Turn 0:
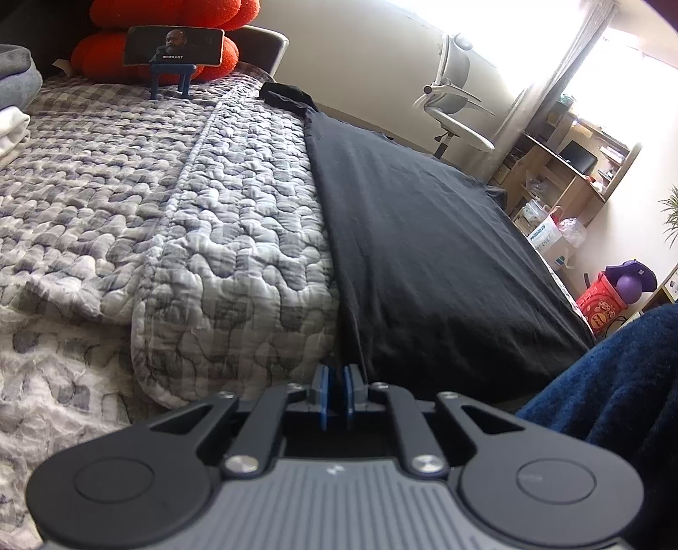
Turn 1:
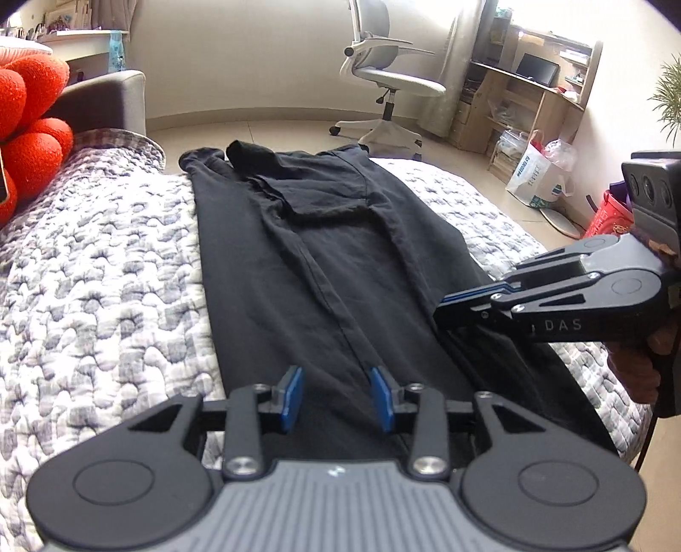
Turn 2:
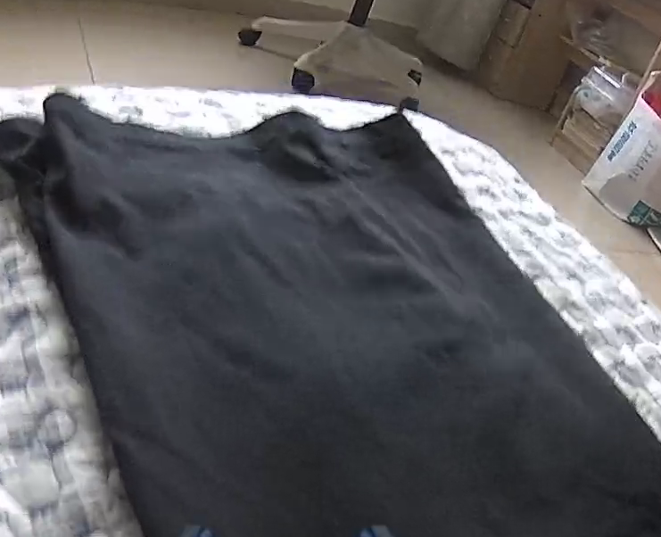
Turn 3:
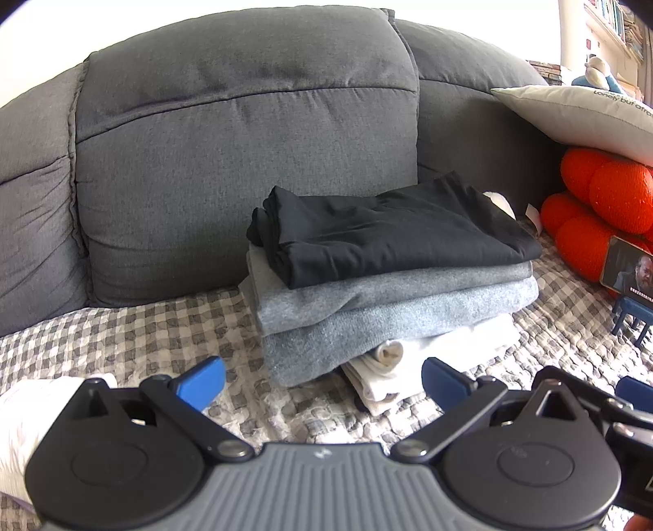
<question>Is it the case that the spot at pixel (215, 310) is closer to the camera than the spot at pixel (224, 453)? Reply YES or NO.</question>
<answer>NO.</answer>
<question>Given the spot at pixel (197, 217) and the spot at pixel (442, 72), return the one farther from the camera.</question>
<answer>spot at pixel (442, 72)</answer>
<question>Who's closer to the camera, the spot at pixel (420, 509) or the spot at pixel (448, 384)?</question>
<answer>spot at pixel (420, 509)</answer>
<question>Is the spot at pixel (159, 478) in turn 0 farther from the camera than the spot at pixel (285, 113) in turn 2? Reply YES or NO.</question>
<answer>NO.</answer>
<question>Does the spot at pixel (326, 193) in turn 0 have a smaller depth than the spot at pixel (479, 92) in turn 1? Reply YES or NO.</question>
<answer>YES.</answer>
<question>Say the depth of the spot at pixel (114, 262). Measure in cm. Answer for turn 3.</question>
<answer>37.3</answer>
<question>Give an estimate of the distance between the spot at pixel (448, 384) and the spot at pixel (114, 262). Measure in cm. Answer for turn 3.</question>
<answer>44.8</answer>
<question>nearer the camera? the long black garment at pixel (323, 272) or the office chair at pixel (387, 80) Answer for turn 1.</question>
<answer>long black garment</answer>
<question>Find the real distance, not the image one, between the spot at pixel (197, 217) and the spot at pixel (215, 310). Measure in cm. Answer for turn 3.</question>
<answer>12.6</answer>
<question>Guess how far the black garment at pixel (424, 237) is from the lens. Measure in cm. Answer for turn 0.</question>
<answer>30.5</answer>
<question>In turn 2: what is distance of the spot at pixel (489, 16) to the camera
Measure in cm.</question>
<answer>231.6</answer>
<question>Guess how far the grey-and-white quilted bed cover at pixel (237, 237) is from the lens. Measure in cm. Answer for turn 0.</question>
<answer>20.0</answer>
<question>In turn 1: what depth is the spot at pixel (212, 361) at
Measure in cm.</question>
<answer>17.7</answer>
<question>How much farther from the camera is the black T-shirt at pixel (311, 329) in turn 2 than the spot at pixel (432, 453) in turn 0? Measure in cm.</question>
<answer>21.2</answer>
